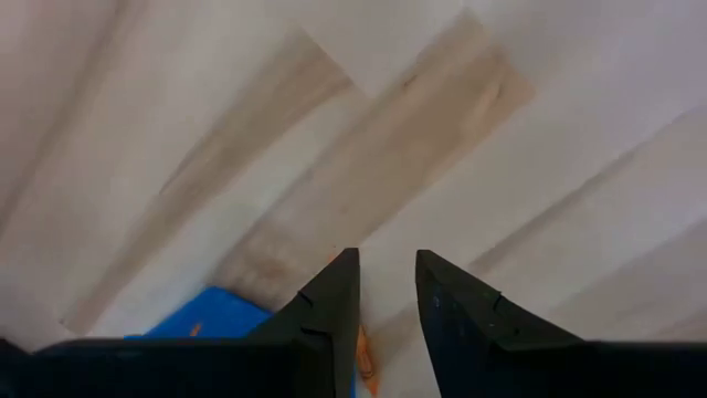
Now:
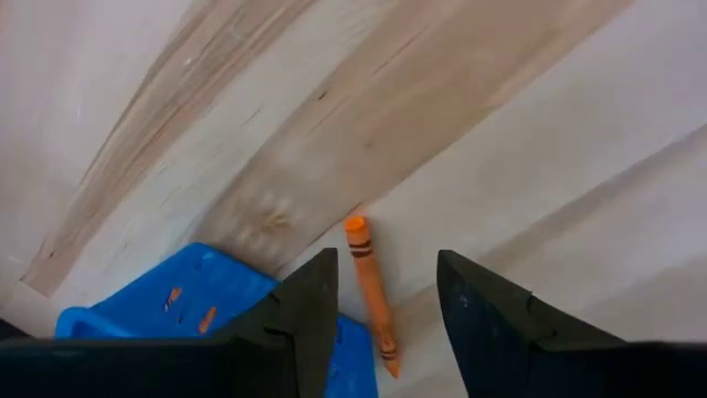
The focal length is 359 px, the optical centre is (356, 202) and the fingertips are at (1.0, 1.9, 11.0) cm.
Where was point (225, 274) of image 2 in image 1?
[237, 310]
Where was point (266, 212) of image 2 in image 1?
[267, 262]
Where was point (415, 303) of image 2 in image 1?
[387, 330]
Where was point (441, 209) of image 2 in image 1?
[400, 254]
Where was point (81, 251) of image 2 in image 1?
[113, 298]
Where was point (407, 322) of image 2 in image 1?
[380, 347]
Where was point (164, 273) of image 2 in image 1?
[186, 311]
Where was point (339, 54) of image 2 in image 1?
[321, 147]
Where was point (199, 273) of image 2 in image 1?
[216, 310]
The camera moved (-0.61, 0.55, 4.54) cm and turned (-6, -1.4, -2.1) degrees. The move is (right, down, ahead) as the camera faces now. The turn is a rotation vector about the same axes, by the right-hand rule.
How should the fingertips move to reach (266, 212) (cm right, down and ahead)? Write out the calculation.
Same point in image 1: (267, 262)
Lens distortion: small
Without the rotation = (267, 262) rotated by (6, 1.4, 2.1) degrees = (276, 221)
Parallax in x = 276 - 266 = 10 px
Pixels from centre = 276 - 356 = -80 px
Depth = (focal length * move right - pixels from centre * move ahead) / parallax = (359 * (-0.61) - (-80) * 4.54) / 10 = (-218.99 - (-363.2)) / 10 = 144.21 / 10 = 14.4 cm
Right of the camera = (x - centre x) * depth / focal length = (266 - 356) * 14.4 / 359 = -3.6 cm
Down from the camera = (y - centre y) * depth / focal length = (212 - 202) * 14.4 / 359 = 0.4 cm
From the fingertips = (right, down, depth) - fingertips = (-3.6, 0.4, 14.4) - (1.0, 1.9, 11.0) = (-4.6, -1.5, 3.4) cm
Between the fingers? no
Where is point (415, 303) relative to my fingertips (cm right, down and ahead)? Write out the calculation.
Same point in image 1: (387, 330)
Lens distortion: small
Without the rotation = (387, 330) rotated by (6, 1.4, 2.1) degrees = (391, 290)
Parallax in x = 391 - 415 = -24 px
Pixels from centre = 391 - 356 = 35 px
Depth = (focal length * move right - pixels from centre * move ahead) / parallax = (359 * (-0.61) - 35 * 4.54) / (-24) = (-218.99 - 158.9) / (-24) = -377.89 / (-24) = 15.7 cm
Right of the camera = (x - centre x) * depth / focal length = (415 - 356) * 15.7 / 359 = 2.6 cm
Down from the camera = (y - centre y) * depth / focal length = (303 - 202) * 15.7 / 359 = 4.4 cm
From the fingertips = (right, down, depth) - fingertips = (2.6, 4.4, 15.7) - (1.0, 1.9, 11.0) = (1.6, 2.5, 4.7) cm
Between the fingers? no
